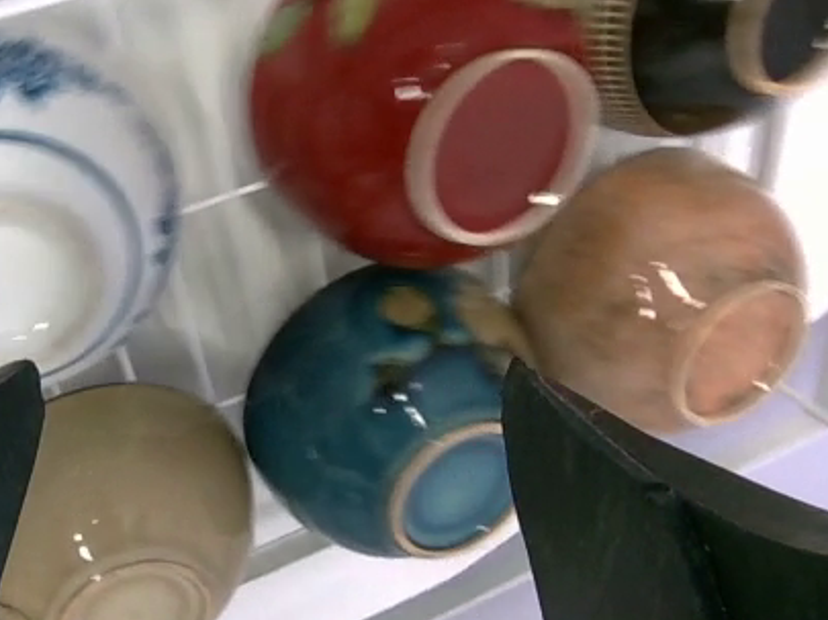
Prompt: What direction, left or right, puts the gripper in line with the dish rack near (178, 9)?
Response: left

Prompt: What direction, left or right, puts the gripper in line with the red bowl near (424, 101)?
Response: right

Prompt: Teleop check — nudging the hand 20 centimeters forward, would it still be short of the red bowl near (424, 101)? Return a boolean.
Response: false

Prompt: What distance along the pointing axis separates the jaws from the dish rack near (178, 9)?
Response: 6.9 inches

